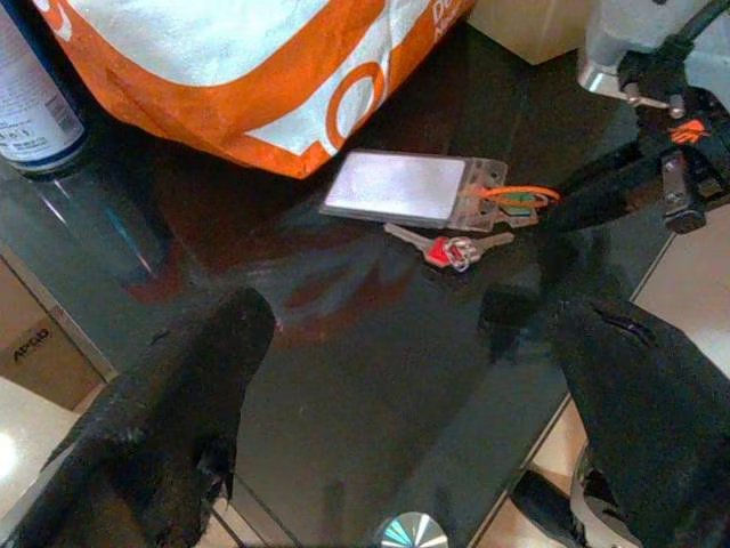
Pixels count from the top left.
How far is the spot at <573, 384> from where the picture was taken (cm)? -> The depth is 9.5 centimetres.
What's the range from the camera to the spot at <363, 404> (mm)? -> Close to 240 millimetres.
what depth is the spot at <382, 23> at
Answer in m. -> I'd estimate 0.277 metres.
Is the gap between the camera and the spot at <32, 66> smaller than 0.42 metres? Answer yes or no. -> Yes
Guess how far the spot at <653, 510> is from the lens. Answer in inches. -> Approximately 2.7 inches.
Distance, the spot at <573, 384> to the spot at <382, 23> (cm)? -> About 25.3 centimetres.
